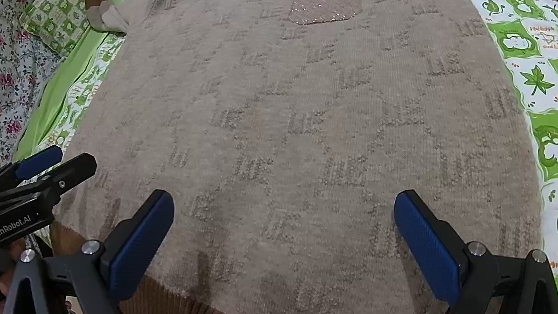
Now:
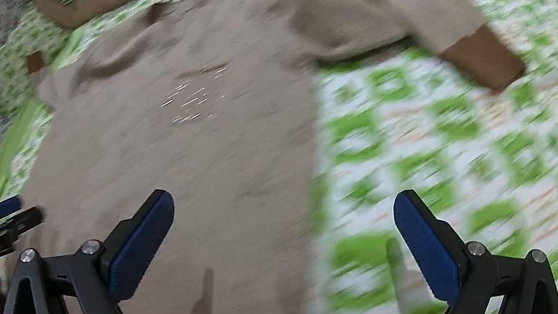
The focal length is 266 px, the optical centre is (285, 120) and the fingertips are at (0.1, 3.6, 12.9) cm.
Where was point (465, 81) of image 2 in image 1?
out of view
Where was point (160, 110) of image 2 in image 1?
[283, 14]
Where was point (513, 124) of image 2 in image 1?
out of view
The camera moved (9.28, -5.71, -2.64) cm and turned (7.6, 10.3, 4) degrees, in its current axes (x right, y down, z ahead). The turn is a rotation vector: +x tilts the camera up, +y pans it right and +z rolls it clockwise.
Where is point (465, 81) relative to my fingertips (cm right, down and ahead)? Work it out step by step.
Match in image 1: out of view, so can't triangulate
Depth by eye ≈ 19.8 cm
Right of the camera ≈ 16.3 cm
Down from the camera ≈ -3.5 cm
From the fingertips = (right, down, depth) − fingertips = (16.3, -3.5, 19.8) − (0.1, 3.6, 12.9) = (16.2, -7.1, 6.9) cm
Would closing now pinch that exact spot? no
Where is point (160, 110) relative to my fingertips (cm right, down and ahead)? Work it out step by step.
Match in image 1: (283, 14)
Lens distortion: too large to triangulate
Depth by eye ≈ 27.5 cm
Right of the camera ≈ -14.0 cm
Down from the camera ≈ -1.0 cm
From the fingertips = (right, down, depth) − fingertips = (-14.0, -1.0, 27.5) − (0.1, 3.6, 12.9) = (-14.1, -4.6, 14.6) cm
Would closing now pinch that exact spot? no
